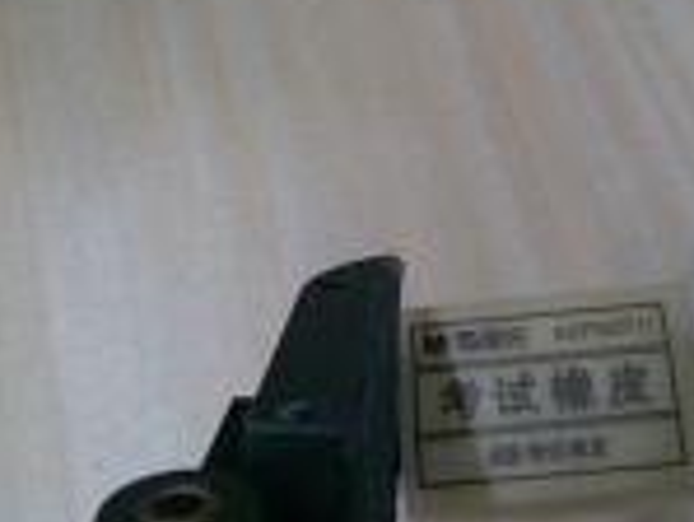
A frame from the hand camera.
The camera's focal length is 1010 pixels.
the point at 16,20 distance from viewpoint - 202 mm.
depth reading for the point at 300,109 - 187 mm.
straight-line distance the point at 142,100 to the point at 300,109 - 29 mm.
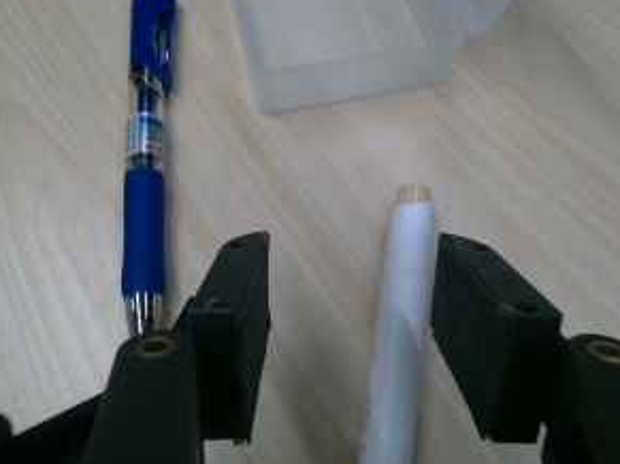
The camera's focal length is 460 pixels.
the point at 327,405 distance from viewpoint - 121 mm.
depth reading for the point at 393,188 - 149 mm.
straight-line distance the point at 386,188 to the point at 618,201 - 76 mm.
